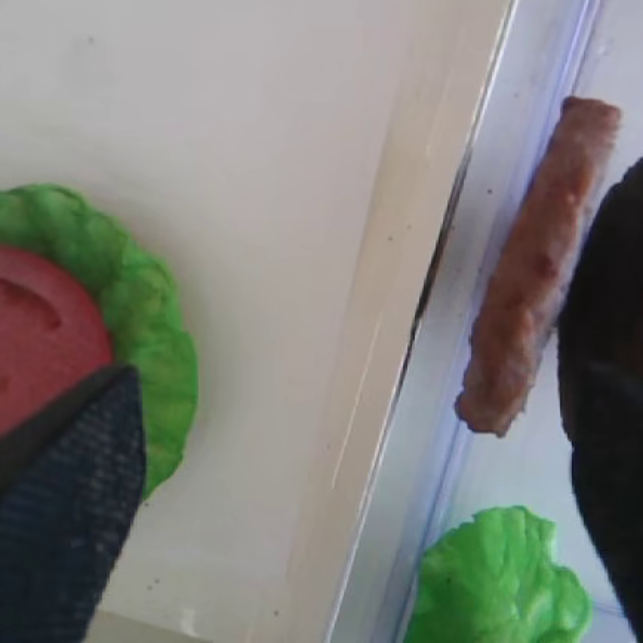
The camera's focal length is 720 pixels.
Prompt: Tell me if the tool tip is pointed at the patty at (531, 276) with no more than 2 cm of miss. (Y/N)
Response: N

Prompt: Tell me if the tool tip is pointed at the lettuce at (45, 220) with no more than 5 cm of miss. (Y/N)
Response: N

Prompt: Depth to the patty at (531, 276), please. Round it. Use a full sentence.
Response: The camera sees the patty at (531, 276) at a depth of 15 cm.

Prompt: In the direction the gripper is pointing, how far off is the lettuce at (45, 220)? Round it. Use a full sentence.
Response: The fingertips would draw level with the lettuce at (45, 220) after a forward move of 11 cm.

